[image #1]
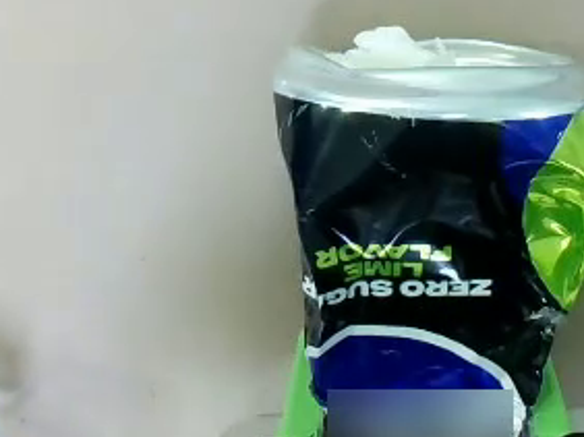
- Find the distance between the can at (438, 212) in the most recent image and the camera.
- roughly 109 mm
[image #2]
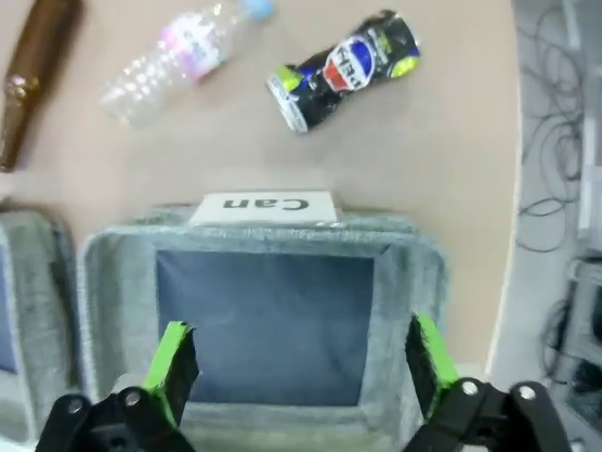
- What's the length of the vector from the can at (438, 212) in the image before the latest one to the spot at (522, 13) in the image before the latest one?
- roughly 59 mm
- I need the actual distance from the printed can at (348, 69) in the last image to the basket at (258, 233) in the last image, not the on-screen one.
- roughly 151 mm
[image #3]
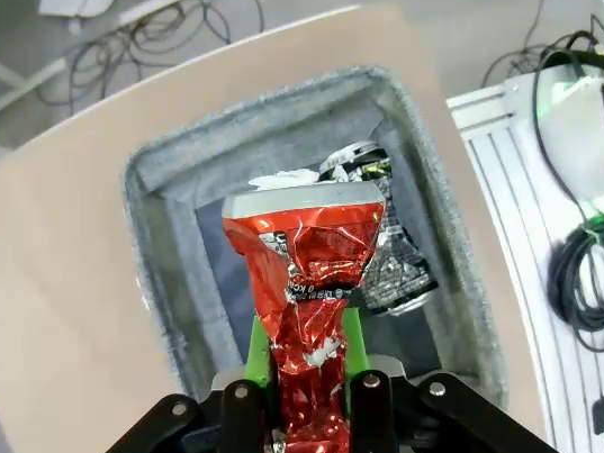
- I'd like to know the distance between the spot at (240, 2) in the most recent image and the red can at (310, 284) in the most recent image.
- roughly 1449 mm
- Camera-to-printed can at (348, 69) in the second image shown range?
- roughly 302 mm
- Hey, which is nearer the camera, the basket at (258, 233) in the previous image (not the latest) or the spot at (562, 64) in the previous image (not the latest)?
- the basket at (258, 233) in the previous image (not the latest)
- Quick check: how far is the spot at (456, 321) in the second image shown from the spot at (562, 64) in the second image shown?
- roughly 1292 mm
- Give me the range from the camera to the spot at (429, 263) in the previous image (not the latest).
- roughly 298 mm
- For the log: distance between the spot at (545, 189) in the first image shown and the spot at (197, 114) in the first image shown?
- roughly 80 mm
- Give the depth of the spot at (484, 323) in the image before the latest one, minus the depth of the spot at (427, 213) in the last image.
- 63 mm
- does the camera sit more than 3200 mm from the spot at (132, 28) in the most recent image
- no
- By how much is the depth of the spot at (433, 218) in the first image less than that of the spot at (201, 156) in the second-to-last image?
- 240 mm
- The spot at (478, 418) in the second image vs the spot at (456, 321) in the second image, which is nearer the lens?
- the spot at (478, 418) in the second image
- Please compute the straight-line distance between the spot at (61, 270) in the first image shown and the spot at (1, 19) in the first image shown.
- roughly 60 mm
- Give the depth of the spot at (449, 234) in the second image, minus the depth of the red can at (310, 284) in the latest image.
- 259 mm
